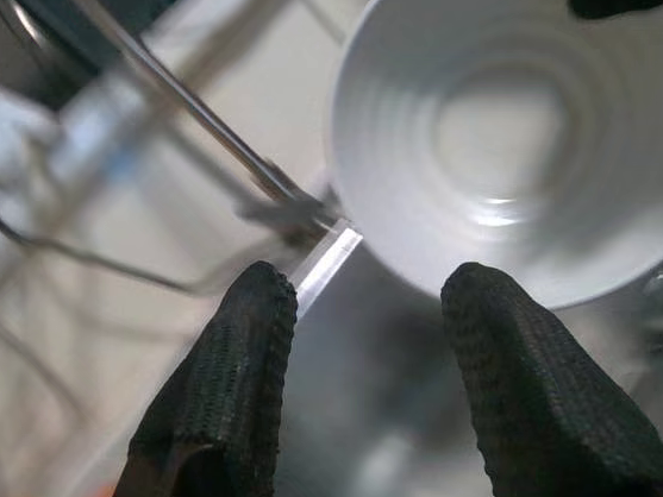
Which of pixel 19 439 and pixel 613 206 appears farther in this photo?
pixel 19 439

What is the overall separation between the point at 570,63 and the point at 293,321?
0.198 metres

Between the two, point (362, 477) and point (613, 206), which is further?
point (362, 477)

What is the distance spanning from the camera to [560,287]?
0.211 m

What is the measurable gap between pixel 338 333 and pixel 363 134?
0.749 ft

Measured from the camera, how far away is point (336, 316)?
1.411 ft

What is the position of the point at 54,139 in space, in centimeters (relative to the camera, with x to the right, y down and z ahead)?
(-23.4, -9.1, 40.0)

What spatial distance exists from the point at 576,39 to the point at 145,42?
36.5 cm

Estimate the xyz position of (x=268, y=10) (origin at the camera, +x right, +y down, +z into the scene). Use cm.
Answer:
(-6.6, -24.7, 49.8)

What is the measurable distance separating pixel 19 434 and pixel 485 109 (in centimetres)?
47.7

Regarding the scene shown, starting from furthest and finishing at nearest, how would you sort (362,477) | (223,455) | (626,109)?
(362,477)
(626,109)
(223,455)

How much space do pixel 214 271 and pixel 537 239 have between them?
1.144 feet

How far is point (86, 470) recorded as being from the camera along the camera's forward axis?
454mm

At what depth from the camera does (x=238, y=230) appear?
50.3cm

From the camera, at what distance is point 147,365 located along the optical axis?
0.478m

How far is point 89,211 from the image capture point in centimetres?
45.0

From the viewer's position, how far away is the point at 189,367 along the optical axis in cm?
6.8

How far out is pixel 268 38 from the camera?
0.501 metres

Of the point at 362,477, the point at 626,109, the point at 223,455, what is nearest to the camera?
the point at 223,455

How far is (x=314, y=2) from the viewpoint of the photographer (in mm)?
517

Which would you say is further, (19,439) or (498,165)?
(19,439)

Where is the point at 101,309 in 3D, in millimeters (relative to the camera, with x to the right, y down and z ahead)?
(-223, 60, 459)

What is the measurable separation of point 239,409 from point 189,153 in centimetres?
45.2
